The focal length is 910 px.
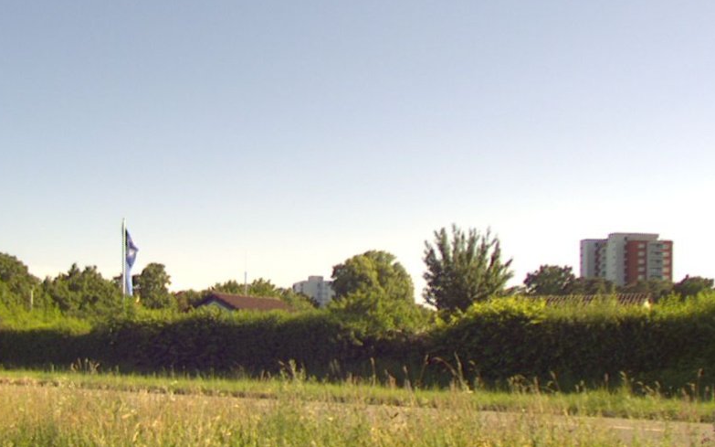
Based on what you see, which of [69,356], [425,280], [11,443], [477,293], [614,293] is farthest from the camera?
[69,356]

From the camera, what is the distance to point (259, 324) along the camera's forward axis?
1336 inches

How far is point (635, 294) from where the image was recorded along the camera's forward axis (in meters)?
32.5

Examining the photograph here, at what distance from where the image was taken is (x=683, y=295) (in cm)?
2769

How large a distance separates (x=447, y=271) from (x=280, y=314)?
6208 mm

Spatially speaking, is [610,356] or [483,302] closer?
[610,356]

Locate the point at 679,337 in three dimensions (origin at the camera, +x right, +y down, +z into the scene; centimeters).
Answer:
(856, 309, 2676)

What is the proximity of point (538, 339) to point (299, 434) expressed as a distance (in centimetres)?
2015

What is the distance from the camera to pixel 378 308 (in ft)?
149

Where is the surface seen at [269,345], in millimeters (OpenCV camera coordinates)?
(-3184, 4347, 33195)

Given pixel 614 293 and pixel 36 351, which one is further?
pixel 36 351

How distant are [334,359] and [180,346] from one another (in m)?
7.14

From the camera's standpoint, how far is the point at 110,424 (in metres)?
7.73

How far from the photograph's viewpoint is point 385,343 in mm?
31311

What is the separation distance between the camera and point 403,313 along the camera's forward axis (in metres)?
46.8

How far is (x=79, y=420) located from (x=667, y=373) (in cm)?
2131

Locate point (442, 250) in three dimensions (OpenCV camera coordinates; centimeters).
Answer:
(294, 98, 3420)

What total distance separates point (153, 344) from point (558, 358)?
16112 mm

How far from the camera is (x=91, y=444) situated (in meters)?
7.73

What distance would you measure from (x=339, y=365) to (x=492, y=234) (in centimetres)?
797

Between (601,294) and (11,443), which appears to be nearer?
(11,443)

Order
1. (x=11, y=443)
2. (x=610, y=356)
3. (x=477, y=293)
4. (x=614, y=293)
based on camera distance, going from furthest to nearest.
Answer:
(x=477, y=293), (x=614, y=293), (x=610, y=356), (x=11, y=443)

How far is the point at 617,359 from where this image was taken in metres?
27.3
